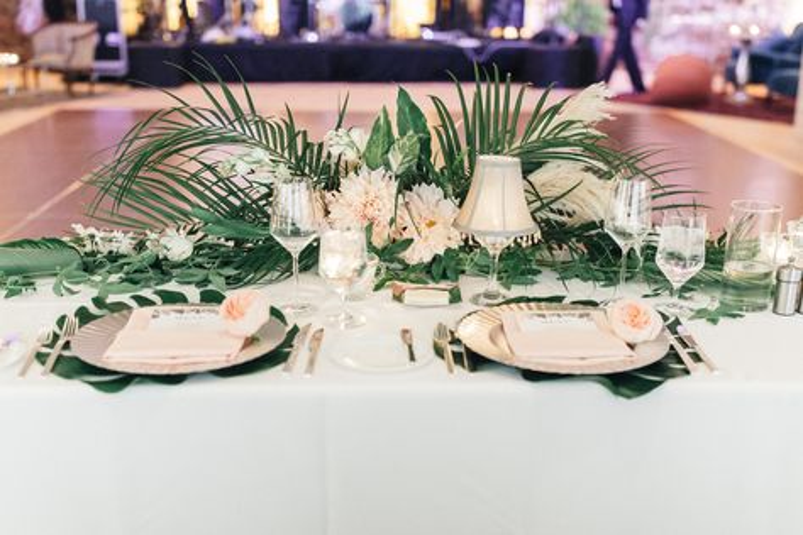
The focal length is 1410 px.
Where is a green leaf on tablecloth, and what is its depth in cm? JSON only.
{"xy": [124, 381], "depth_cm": 209.9}
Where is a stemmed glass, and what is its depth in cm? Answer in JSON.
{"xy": [293, 229], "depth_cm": 235.4}
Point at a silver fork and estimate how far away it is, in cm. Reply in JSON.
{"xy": [61, 342], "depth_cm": 222.3}
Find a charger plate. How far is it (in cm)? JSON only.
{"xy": [116, 322], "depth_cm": 229.3}
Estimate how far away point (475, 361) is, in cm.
218.8
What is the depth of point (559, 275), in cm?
264.6
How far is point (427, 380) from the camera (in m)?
2.13
